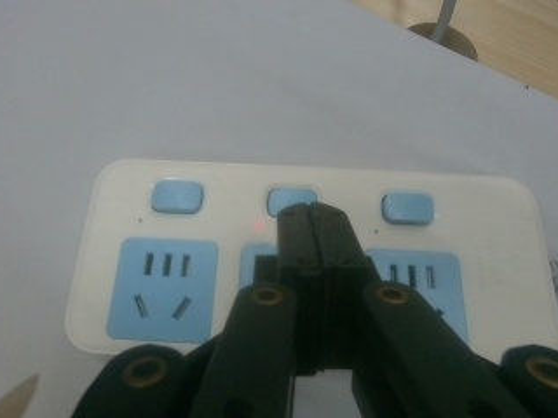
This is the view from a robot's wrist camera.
Query: From the camera's point of view, is the small red light at pixel (x=257, y=227) more than 10 inches away? Yes or no?
Result: No
Query: Which of these is closer to the viewer: point (x=72, y=244) or the white power strip at pixel (x=194, y=262)?
Result: The nearer one is the white power strip at pixel (x=194, y=262).
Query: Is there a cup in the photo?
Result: No, there isn't.
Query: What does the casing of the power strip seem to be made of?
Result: Plastic
Query: what is distance of point (x=192, y=249) to the camera
(in inches)
Result: Depth: 5.1 inches.
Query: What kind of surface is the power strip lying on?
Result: It is lying on a smooth, plain, light grey or white surface.
Query: How far is point (x=489, y=394) from where the picture was taken (inches)?
Result: Estimated at 2.0 inches.
